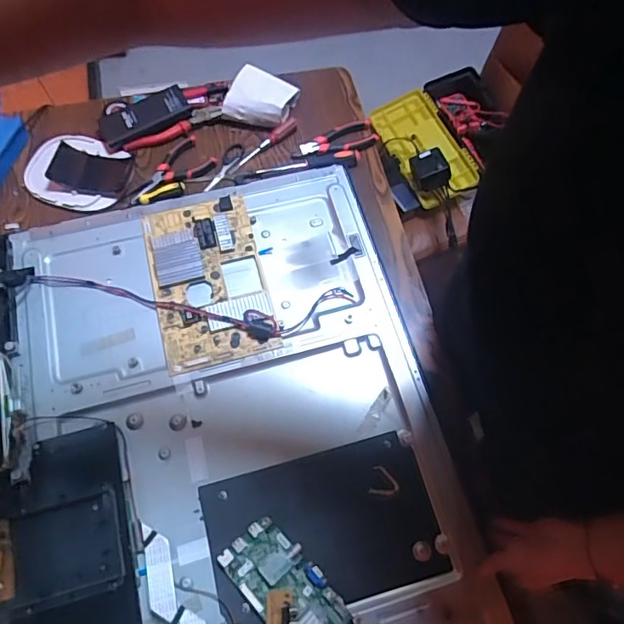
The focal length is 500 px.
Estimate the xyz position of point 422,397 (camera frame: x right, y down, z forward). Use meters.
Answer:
(0.156, 0.120, 0.702)

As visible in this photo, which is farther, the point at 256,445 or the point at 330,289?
the point at 330,289

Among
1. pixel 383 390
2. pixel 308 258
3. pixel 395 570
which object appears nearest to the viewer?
pixel 395 570

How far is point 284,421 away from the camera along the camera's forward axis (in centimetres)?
69.0

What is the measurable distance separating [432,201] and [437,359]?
1.579ft

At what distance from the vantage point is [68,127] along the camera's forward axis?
2.733 ft

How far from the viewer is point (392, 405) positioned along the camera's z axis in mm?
694

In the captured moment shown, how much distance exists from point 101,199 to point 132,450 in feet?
1.35

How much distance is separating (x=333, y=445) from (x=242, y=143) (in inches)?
20.69

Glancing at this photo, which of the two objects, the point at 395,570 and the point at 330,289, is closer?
the point at 395,570

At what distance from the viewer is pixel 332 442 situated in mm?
677

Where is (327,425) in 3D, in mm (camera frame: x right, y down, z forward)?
(22, 156, 686)

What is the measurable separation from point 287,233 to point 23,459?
1.573 feet

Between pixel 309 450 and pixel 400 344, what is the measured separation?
201 millimetres

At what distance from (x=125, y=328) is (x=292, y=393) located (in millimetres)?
263

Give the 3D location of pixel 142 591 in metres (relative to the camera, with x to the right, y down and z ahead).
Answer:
(-0.205, 0.337, 0.603)

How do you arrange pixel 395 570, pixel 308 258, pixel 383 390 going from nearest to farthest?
pixel 395 570, pixel 383 390, pixel 308 258

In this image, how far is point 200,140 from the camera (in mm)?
868

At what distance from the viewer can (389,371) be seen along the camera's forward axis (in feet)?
2.34

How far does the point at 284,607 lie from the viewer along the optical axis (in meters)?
0.59

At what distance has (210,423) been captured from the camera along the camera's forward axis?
0.69 metres

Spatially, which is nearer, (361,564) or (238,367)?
(361,564)

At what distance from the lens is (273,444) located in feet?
2.22
